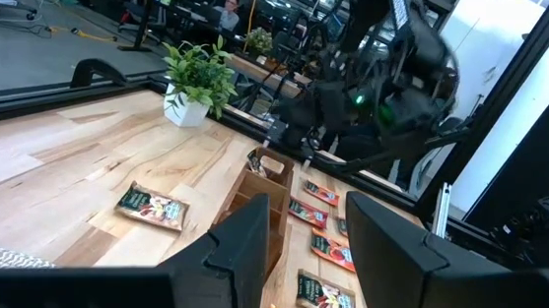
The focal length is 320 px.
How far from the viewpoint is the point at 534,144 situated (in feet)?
6.319

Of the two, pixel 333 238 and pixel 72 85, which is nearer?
pixel 333 238

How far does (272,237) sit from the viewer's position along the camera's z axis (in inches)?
12.57

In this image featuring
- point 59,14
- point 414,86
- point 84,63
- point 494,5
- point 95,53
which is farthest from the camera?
point 59,14

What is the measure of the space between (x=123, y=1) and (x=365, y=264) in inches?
194.06

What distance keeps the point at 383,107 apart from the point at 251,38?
6.247 feet

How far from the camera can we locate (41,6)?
3.947m

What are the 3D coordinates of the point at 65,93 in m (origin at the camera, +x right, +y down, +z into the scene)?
(-0.335, -0.097, 0.514)

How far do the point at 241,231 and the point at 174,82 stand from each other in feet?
1.946

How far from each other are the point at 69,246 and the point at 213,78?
40.7cm

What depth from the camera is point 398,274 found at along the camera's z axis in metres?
0.069

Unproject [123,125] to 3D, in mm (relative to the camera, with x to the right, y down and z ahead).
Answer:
(-253, -48, 538)

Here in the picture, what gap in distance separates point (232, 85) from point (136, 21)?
4.262 meters

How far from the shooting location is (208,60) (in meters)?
0.654

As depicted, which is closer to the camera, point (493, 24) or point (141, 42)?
point (493, 24)

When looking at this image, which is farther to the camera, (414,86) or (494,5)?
(494,5)

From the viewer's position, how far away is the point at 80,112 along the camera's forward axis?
512 mm

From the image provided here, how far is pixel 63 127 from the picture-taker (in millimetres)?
453

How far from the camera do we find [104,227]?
0.322 m

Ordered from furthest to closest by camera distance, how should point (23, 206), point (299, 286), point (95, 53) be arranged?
1. point (95, 53)
2. point (299, 286)
3. point (23, 206)

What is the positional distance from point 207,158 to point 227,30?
330.7cm

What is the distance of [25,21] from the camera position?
353.3 centimetres

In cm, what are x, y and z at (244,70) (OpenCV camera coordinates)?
(-17.8, -50.6, 193.3)
